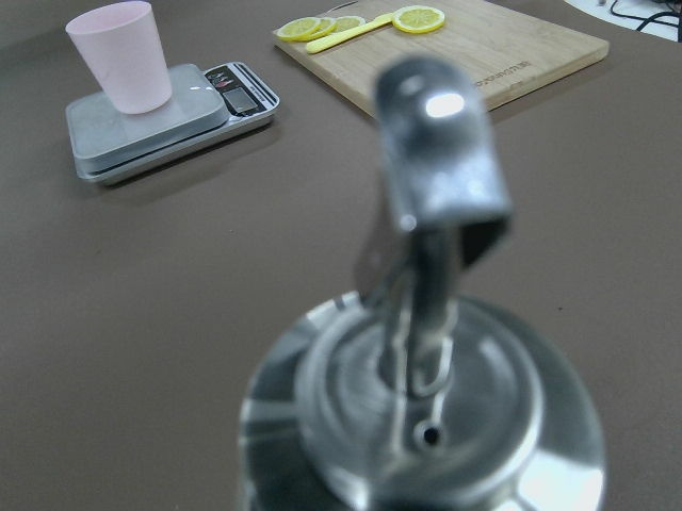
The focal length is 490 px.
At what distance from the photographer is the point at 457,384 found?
14.6 centimetres

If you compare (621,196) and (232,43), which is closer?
(621,196)

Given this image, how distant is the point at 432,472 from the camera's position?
0.416 ft

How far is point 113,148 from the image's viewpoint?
17.42 inches

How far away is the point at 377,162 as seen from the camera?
431 mm

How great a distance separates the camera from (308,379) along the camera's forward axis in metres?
0.150

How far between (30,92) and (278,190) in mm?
474

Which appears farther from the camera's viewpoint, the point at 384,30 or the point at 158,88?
the point at 384,30

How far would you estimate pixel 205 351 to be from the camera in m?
0.312

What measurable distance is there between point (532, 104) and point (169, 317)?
368 millimetres

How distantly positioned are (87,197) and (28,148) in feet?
0.524

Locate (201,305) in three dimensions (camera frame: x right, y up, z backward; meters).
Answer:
(-0.097, -0.035, -0.341)

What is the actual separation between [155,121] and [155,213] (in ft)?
0.328

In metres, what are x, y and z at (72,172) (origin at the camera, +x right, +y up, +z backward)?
(-0.272, 0.082, -0.497)

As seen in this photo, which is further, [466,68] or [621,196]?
[466,68]

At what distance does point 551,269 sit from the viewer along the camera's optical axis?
1.042ft

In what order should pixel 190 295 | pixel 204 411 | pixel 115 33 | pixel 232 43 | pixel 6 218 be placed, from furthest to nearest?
pixel 232 43
pixel 6 218
pixel 115 33
pixel 190 295
pixel 204 411

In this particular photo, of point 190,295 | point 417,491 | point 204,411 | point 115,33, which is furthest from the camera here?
point 115,33

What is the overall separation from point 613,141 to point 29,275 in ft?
1.587

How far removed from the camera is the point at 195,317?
0.334 meters

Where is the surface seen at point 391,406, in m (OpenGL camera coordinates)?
(0.014, -0.043, -0.139)

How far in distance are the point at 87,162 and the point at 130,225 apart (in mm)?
76

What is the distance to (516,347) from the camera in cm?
16.4
